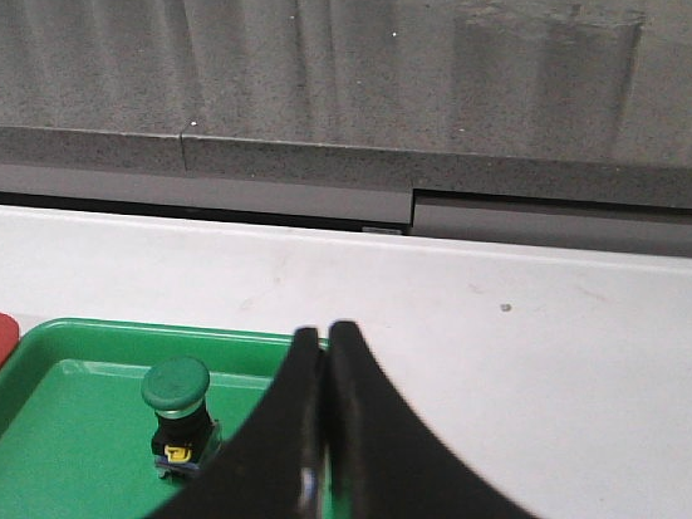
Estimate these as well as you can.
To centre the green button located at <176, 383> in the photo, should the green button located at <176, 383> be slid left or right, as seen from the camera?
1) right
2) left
1
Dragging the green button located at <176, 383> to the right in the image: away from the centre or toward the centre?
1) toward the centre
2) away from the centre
1
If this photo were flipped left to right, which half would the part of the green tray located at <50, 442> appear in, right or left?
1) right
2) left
1
